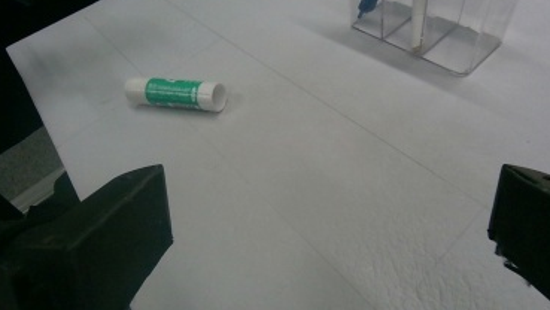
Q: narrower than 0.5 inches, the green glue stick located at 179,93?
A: No.
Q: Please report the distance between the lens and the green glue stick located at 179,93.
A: Around 28.2 centimeters.
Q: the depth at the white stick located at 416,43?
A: The white stick located at 416,43 sits about 27.3 centimeters away.
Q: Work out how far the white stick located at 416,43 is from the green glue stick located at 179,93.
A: Roughly 20.7 centimeters.
